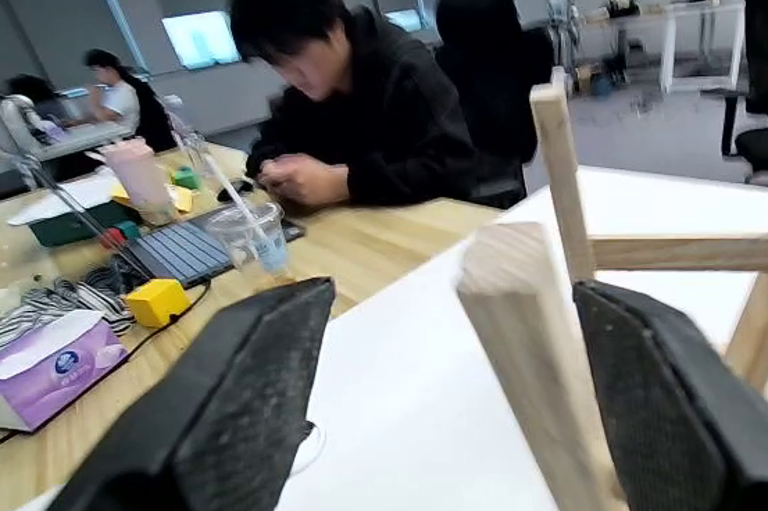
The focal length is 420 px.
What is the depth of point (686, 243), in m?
0.14
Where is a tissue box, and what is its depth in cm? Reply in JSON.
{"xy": [52, 364], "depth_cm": 45.7}
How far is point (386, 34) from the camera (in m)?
0.89
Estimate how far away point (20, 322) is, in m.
0.53
